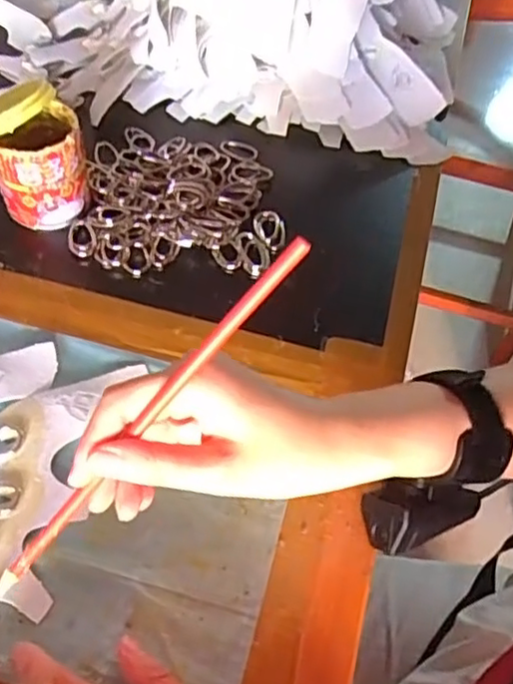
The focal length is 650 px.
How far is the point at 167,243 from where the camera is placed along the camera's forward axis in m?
0.49

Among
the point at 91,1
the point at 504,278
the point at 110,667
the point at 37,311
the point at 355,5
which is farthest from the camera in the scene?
the point at 504,278

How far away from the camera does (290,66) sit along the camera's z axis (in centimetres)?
56.4

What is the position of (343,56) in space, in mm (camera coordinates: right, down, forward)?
(72, -238, 557)

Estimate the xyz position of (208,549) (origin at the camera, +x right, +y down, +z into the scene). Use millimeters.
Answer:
(-28, 119, 367)

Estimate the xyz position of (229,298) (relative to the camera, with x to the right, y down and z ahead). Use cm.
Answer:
(-2.0, -3.0, 46.3)

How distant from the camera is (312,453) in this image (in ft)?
0.95

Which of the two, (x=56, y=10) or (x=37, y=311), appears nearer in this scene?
(x=37, y=311)

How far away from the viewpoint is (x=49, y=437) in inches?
15.18

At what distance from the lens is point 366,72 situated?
1.849ft

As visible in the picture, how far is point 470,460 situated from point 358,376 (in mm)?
115

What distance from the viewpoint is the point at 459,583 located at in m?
0.56

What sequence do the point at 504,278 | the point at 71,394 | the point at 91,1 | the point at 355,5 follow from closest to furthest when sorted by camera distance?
1. the point at 71,394
2. the point at 355,5
3. the point at 91,1
4. the point at 504,278

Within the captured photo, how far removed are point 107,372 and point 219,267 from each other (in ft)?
0.40

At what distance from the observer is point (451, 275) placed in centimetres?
166.1

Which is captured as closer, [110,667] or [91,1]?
[110,667]

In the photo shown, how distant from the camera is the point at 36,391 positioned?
407mm

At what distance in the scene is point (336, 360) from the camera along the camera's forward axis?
17.45 inches

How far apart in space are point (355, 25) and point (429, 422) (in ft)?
1.23

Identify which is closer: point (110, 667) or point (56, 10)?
point (110, 667)

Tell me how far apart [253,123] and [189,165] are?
0.277ft

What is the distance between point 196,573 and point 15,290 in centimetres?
23.7

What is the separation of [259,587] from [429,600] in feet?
0.84
